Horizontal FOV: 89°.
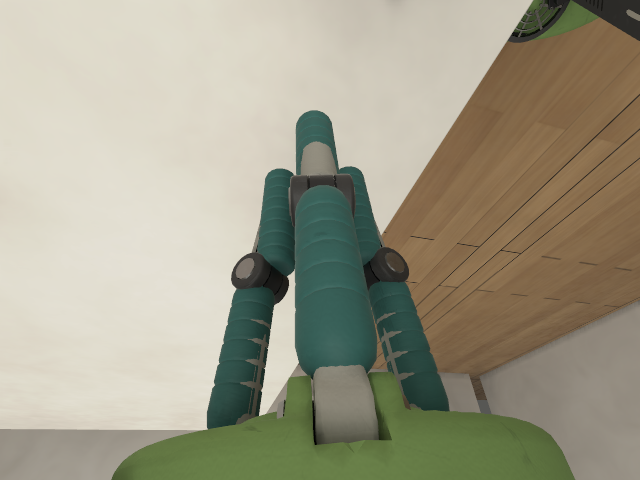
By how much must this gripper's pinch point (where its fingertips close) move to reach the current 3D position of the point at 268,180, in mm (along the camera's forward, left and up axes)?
(5, 19, 1)

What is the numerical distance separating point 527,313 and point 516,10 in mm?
2575

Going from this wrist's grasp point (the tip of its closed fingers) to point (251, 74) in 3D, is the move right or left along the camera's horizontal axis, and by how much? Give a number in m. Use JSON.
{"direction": "left", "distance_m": 0.049}

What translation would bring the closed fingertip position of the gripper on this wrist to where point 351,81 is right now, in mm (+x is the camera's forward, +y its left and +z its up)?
(116, -25, 96)

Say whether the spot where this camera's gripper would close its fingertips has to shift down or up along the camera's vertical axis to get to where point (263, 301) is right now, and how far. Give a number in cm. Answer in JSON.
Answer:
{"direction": "down", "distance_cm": 4.3}

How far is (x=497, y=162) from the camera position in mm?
1245

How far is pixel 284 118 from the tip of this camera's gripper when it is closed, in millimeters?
160

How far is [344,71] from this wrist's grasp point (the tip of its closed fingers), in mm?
150

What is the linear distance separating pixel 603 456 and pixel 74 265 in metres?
3.309

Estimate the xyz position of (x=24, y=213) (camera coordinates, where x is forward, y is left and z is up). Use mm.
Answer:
(340, 309, 28)

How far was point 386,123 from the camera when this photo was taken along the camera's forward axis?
0.897ft

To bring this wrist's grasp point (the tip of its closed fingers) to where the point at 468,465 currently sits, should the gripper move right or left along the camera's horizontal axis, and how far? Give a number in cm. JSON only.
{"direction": "right", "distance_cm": 1.8}

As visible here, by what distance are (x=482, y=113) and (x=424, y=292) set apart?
120.0 centimetres

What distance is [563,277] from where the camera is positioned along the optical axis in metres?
1.933

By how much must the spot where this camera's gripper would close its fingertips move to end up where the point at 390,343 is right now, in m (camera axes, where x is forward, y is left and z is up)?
(-0.033, -0.023, -0.054)

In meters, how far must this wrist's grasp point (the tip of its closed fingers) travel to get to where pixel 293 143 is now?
0.169

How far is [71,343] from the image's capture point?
1.983 feet

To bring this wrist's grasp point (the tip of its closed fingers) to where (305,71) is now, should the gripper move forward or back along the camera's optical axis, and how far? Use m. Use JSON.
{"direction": "forward", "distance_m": 0.109}

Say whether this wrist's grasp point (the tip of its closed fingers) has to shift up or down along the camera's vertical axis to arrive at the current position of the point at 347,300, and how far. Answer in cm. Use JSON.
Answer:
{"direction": "down", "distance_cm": 3.3}

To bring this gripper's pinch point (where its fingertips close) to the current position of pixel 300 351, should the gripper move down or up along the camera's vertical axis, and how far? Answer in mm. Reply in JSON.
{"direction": "down", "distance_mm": 41}
